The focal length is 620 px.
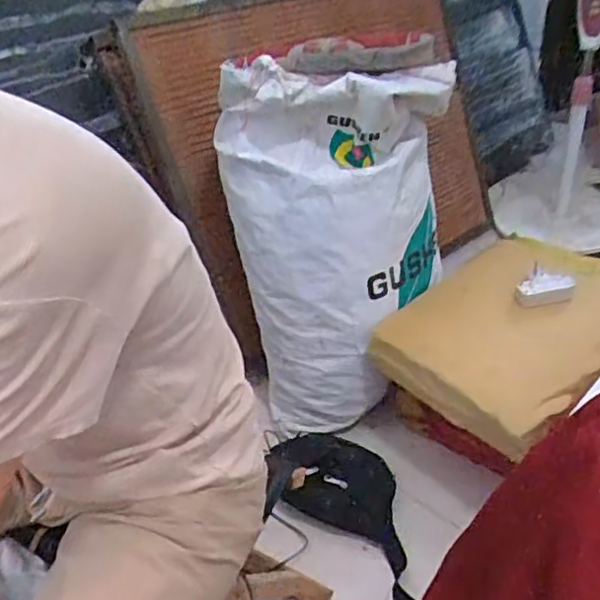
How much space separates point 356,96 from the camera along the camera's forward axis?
3.104 feet

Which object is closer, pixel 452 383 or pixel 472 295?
pixel 452 383

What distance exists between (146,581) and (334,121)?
2.380ft

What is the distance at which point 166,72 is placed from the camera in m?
1.079

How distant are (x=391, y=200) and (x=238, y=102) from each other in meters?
0.291

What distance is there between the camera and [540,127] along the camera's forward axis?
2.088 m

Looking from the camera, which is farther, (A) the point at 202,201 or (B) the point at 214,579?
(A) the point at 202,201

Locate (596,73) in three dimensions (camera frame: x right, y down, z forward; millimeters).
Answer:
(790, -603, 1651)

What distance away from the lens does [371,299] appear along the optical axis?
1.060 metres

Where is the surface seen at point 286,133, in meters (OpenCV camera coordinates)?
(-0.021, -0.263, 0.979)

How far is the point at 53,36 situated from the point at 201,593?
90.4 centimetres

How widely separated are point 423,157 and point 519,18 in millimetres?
1179

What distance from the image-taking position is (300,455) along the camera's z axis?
1061mm

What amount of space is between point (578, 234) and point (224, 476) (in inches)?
47.68

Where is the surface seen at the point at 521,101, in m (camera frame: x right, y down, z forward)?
(0.711, -0.638, 1.989)

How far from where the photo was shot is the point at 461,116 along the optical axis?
5.939 ft

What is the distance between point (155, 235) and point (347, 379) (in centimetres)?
66.5

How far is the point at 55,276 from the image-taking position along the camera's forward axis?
428 millimetres

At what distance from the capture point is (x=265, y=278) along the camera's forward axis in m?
1.050

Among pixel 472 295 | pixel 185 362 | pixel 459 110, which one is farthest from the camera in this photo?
pixel 459 110

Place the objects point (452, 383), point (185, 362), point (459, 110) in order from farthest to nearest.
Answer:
point (459, 110)
point (452, 383)
point (185, 362)

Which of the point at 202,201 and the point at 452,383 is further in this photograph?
the point at 202,201

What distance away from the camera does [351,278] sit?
3.363 feet
